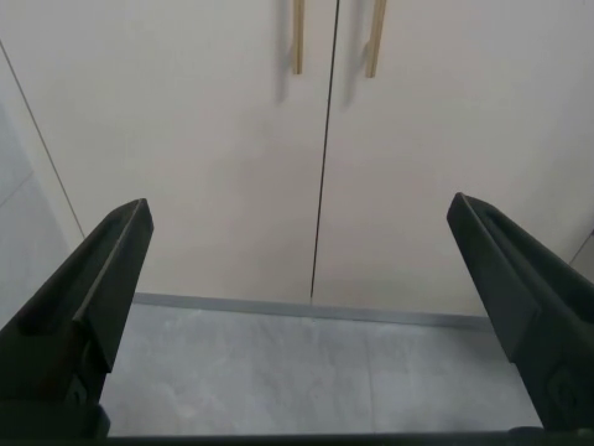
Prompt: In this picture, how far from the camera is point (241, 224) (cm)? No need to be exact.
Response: 62 cm

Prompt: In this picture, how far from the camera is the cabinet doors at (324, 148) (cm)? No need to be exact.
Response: 53 cm

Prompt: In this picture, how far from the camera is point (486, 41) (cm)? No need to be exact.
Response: 43 cm

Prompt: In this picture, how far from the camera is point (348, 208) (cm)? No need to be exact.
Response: 59 cm

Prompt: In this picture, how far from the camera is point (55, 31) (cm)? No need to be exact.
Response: 44 cm

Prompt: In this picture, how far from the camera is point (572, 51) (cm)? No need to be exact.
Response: 43 cm

